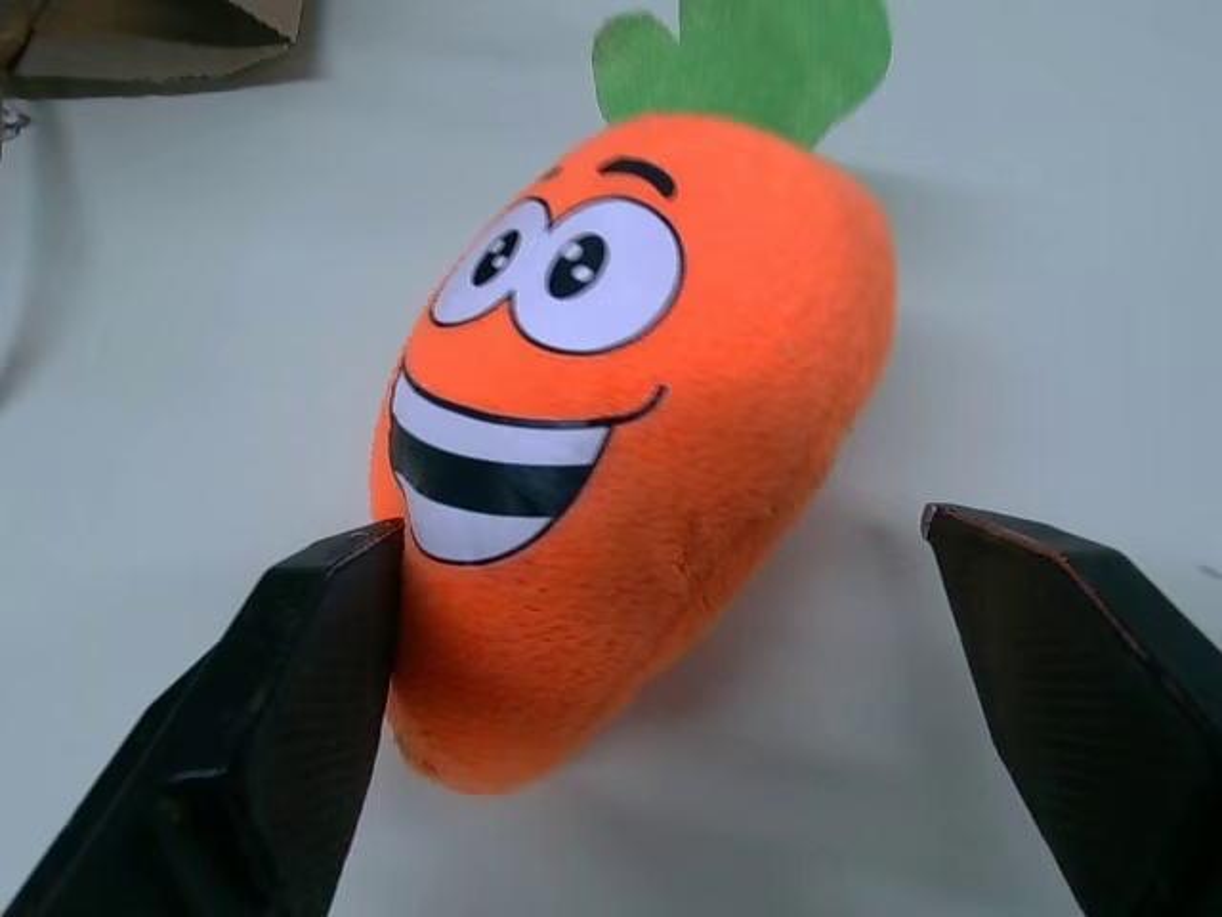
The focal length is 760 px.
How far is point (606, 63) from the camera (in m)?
0.132
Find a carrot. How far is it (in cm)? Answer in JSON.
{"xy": [634, 381], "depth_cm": 8.6}
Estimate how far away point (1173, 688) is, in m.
0.060
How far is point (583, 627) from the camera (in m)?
0.084
